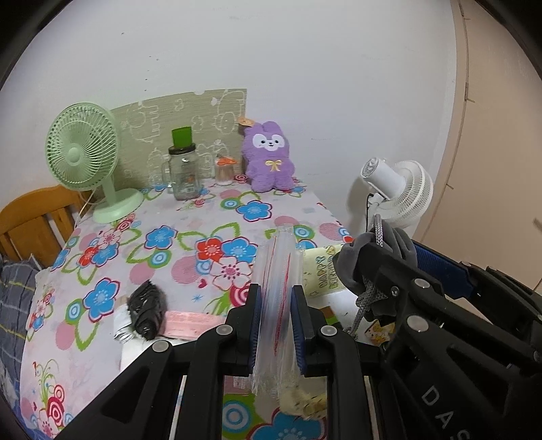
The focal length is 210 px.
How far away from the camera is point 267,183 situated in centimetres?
54.2

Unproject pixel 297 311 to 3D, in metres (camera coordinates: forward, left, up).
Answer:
(0.090, -0.011, -0.034)

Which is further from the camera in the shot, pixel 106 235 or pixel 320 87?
pixel 320 87

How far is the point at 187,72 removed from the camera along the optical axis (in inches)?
16.37

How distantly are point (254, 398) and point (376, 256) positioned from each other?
201 mm

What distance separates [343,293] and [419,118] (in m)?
0.943

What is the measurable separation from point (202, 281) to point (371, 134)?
2.591 ft

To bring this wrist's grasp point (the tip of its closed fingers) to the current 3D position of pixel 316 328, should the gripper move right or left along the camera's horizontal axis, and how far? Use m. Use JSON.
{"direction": "right", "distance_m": 0.018}

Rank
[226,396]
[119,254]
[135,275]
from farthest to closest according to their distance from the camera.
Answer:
[119,254] → [135,275] → [226,396]

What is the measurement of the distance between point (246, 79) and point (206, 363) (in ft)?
2.161

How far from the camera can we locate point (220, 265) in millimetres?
341

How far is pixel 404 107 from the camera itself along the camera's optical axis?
632mm

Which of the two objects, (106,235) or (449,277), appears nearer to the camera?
(449,277)

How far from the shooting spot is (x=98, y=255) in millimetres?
330

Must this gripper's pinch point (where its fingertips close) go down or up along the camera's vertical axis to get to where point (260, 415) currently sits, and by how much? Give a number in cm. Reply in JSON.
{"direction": "down", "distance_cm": 15.8}

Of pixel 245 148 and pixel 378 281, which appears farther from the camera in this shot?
pixel 245 148

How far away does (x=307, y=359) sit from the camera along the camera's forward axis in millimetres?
66

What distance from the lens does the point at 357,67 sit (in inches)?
19.99

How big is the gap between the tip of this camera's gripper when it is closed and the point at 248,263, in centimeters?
22.0

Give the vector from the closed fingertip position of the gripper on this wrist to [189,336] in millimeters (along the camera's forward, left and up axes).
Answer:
(94, 105, -90)

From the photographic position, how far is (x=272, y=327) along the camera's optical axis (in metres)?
0.110

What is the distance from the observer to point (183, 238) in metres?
0.389

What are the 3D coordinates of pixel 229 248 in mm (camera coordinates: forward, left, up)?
(374, 79, -22)

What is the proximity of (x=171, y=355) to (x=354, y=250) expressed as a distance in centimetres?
11.2

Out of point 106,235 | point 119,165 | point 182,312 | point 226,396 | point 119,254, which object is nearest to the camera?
point 226,396

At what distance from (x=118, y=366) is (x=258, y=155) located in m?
0.552

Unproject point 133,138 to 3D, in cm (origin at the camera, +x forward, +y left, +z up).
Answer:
(47.8, 42.3, 29.7)
